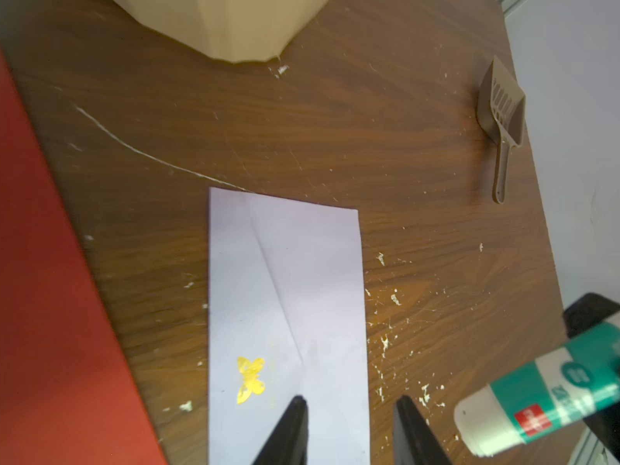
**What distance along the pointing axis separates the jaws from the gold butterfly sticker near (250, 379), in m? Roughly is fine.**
~0.05 m

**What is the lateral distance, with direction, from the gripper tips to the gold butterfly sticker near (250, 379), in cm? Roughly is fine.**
Left by 6 cm

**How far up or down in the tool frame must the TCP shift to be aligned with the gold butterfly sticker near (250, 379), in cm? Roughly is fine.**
Down by 5 cm

